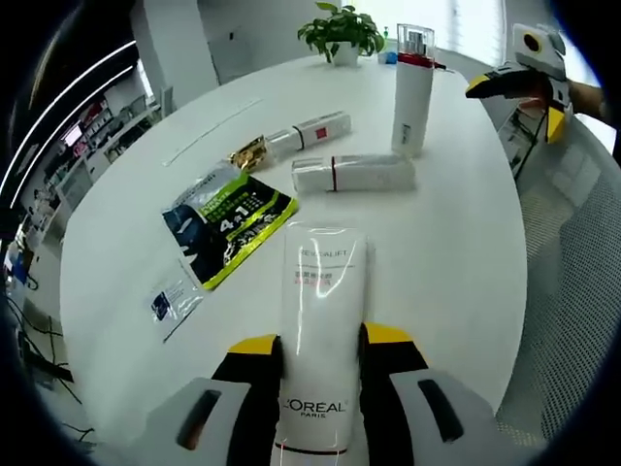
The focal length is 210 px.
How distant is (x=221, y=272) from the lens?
16.5 cm

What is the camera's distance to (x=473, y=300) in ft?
0.41

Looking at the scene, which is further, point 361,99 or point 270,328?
point 361,99

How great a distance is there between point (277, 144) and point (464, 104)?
566 mm

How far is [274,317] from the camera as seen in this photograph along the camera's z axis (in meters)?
0.14

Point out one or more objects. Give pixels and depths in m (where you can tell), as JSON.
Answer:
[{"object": "potted plant", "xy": [341, 34]}, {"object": "white tabletop", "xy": [456, 252], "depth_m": 0.151}, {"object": "red band", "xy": [334, 175]}, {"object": "small clear packet", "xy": [174, 301]}, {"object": "gold wrapper", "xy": [250, 151], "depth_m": 0.258}, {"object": "green-and-black sachet", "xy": [224, 220], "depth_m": 0.199}]

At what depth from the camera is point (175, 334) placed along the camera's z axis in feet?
0.44

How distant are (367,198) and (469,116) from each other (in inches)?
16.49

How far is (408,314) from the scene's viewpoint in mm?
130

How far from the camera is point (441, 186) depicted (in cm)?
19.9

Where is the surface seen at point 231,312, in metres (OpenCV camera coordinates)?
(-0.066, 0.064, 0.146)

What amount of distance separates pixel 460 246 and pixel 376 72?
2.574 feet

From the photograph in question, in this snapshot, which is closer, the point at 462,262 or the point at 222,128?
the point at 462,262

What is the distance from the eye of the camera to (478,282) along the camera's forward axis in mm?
131

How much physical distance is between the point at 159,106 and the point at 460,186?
264.0cm

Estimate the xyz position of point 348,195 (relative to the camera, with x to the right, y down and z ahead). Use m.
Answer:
(0.035, -0.037, 0.203)

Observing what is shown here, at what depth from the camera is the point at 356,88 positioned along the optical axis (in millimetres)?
434
